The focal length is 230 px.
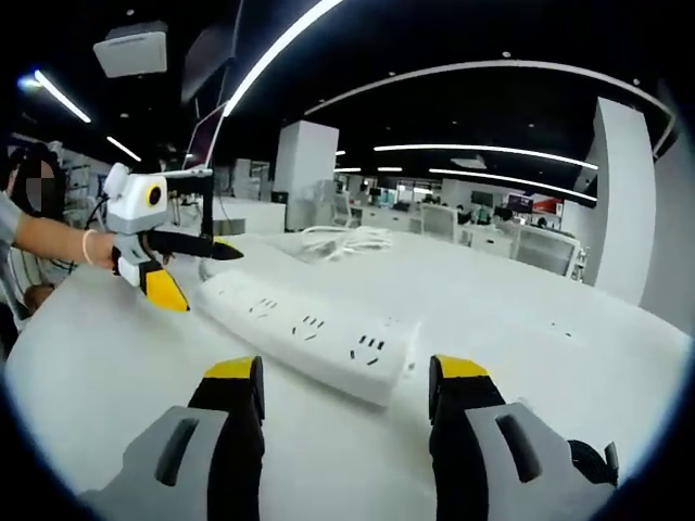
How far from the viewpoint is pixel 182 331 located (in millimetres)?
159

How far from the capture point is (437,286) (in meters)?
0.349

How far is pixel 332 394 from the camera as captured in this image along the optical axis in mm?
129

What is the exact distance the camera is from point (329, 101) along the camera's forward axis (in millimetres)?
3427

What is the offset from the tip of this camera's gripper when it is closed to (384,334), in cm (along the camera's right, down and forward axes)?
(1.5, -0.5, 2.1)

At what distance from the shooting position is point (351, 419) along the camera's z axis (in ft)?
0.364

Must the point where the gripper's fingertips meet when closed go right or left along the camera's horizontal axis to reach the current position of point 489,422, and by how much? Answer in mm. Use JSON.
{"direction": "right", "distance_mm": 34}

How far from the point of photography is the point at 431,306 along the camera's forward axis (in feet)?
0.897

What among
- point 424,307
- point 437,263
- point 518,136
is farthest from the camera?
point 518,136

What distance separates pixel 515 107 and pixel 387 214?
8.684 feet

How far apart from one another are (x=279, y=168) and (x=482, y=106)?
431.0cm

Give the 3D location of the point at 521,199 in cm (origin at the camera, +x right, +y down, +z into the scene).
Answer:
(361.3, -125.5, 359.3)

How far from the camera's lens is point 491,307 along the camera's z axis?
27.6cm

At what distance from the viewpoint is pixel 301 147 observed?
4.354 m

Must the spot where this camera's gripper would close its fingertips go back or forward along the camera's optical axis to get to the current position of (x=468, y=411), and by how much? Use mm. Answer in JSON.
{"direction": "back", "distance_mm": 71}

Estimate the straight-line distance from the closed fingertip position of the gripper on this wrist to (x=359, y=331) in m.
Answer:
0.024

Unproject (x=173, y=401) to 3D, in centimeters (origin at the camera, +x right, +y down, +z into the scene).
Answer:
(-10.6, 8.6, 9.0)

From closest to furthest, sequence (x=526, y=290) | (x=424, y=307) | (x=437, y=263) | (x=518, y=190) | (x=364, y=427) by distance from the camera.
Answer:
1. (x=364, y=427)
2. (x=424, y=307)
3. (x=526, y=290)
4. (x=437, y=263)
5. (x=518, y=190)

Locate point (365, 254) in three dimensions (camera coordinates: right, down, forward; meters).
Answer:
(0.042, -0.012, 0.507)

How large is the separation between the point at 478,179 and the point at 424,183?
132.6cm

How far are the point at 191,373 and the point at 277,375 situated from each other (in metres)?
0.063

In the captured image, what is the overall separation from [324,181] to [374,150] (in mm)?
1740

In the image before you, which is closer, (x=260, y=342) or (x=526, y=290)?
(x=260, y=342)

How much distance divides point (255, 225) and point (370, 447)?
2.142 m

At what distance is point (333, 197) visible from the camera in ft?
12.305

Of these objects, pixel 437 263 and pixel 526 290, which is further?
pixel 437 263
